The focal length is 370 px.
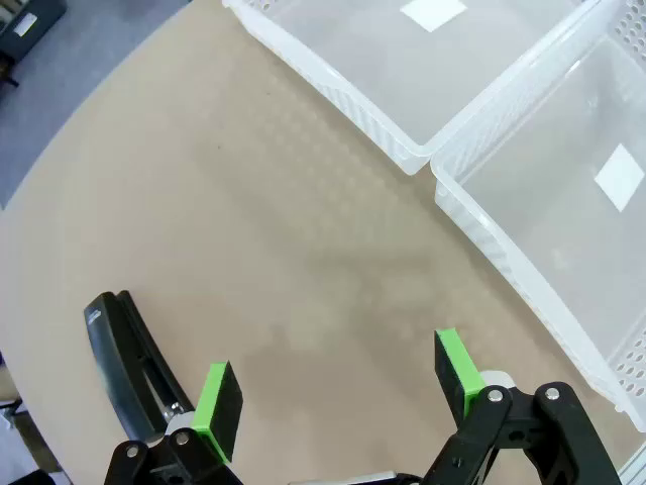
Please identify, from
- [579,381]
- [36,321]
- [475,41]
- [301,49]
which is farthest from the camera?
[36,321]

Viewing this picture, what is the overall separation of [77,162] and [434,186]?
32.2 cm

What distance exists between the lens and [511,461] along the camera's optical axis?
21.3 centimetres

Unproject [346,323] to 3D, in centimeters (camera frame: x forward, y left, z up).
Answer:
(24.2, -1.5, -5.1)

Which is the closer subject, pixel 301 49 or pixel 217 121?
pixel 301 49

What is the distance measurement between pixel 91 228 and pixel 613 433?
478mm

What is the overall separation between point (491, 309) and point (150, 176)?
279mm

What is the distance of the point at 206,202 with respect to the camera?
0.872 feet

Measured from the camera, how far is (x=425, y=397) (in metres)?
0.229

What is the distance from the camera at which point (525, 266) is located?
0.160m

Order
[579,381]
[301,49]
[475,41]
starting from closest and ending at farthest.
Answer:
[301,49], [579,381], [475,41]

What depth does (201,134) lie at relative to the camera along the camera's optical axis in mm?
273

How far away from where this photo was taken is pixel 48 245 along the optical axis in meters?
0.288

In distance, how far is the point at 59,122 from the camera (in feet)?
4.681

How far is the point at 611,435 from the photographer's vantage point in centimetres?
19.9

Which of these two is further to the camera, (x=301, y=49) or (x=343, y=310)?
(x=343, y=310)

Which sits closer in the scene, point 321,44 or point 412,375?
point 412,375

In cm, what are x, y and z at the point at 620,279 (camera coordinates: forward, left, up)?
(21.3, -22.5, -2.4)

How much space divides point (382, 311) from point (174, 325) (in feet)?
0.509

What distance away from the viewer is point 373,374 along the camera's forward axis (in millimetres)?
236

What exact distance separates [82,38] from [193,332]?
2.167m

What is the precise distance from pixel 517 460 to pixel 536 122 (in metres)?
0.253

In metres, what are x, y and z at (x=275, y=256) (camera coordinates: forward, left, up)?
(0.254, 0.034, -0.006)
